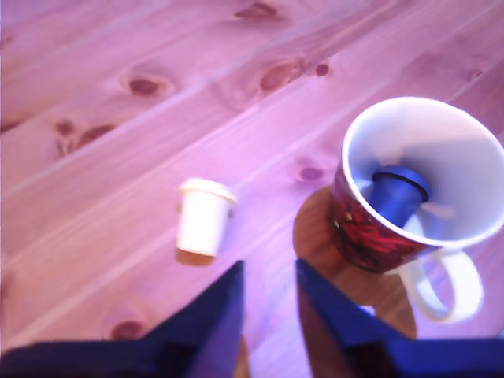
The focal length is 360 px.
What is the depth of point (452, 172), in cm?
20.9
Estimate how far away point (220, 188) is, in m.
0.22
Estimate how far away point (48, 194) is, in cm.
25.0
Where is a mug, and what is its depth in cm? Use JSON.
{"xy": [426, 135], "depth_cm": 20.8}
